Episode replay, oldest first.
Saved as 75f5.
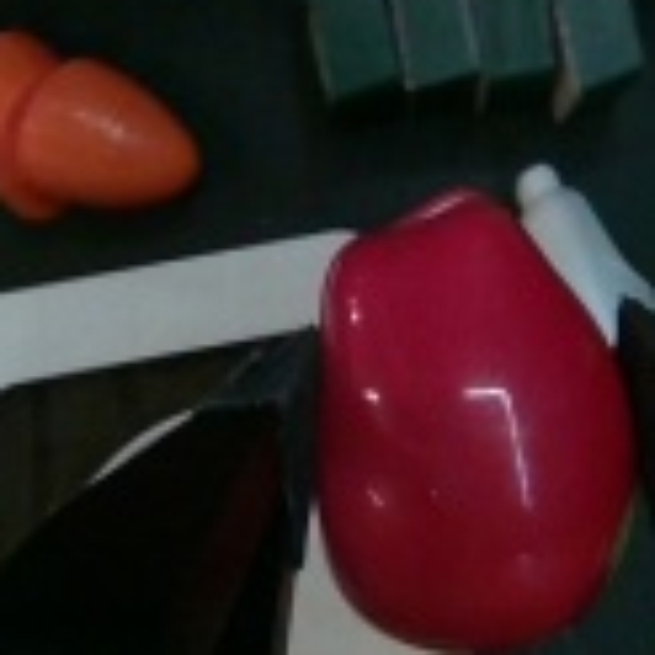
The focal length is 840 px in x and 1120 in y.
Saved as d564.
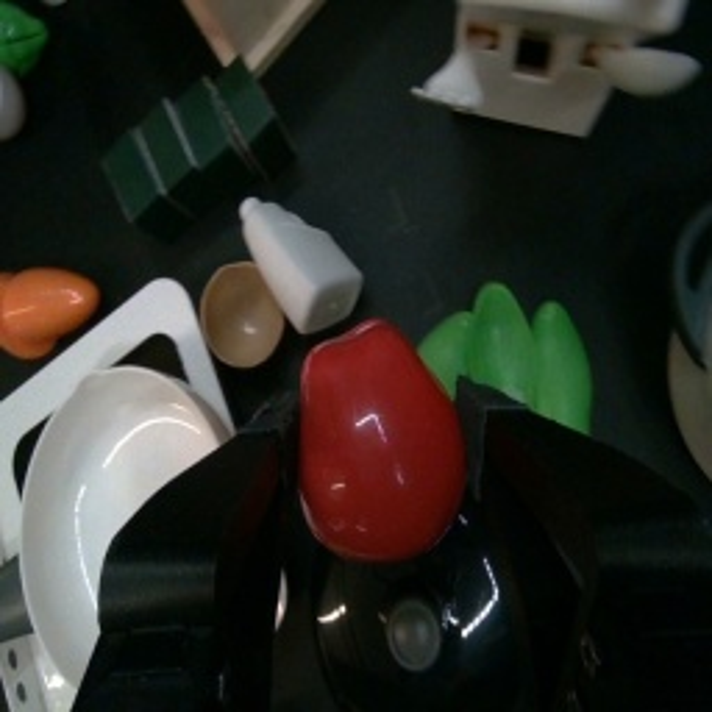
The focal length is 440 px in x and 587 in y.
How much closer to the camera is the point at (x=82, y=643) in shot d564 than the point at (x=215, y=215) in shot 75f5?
2.8 inches.

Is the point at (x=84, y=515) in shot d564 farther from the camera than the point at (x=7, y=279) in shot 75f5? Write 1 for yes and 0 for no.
0

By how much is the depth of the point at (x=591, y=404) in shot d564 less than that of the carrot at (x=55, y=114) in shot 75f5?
1.8 inches.

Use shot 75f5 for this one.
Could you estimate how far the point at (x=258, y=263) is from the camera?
9.8 inches.

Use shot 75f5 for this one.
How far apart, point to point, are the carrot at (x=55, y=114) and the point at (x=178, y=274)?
2.1 inches.

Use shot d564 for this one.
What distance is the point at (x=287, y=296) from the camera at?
8.2 inches.

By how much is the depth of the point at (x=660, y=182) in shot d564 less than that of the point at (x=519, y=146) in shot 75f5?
2.0 inches.

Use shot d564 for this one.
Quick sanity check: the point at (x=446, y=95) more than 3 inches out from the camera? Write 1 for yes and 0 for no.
1

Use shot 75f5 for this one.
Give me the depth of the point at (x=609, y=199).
10.5 inches.

